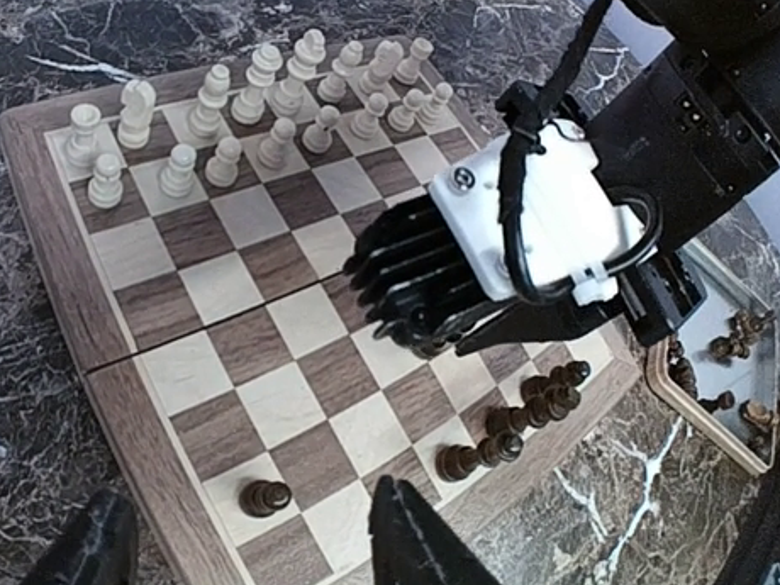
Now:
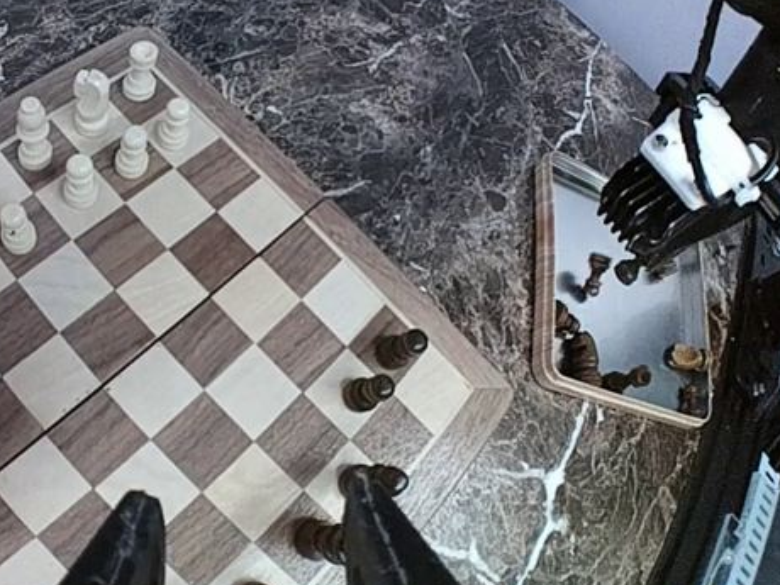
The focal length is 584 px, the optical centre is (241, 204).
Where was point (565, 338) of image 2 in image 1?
[671, 361]
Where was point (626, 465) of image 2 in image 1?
[704, 481]
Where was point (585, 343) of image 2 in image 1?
[687, 365]
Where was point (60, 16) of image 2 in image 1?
[332, 13]
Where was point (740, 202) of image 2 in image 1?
moved
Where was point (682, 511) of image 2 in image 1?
[741, 542]
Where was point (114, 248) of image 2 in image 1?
[384, 171]
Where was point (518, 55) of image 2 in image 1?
hidden
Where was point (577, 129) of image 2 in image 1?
hidden
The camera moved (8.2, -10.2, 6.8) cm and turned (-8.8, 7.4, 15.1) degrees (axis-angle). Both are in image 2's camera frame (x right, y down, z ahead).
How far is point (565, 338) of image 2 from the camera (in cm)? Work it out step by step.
Same point in image 1: (671, 361)
Lens distortion: too large to triangulate
Estimated depth ≈ 31.2 cm
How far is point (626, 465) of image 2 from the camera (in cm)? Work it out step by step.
Same point in image 1: (704, 481)
Lens distortion: too large to triangulate
Estimated depth ≈ 28.2 cm
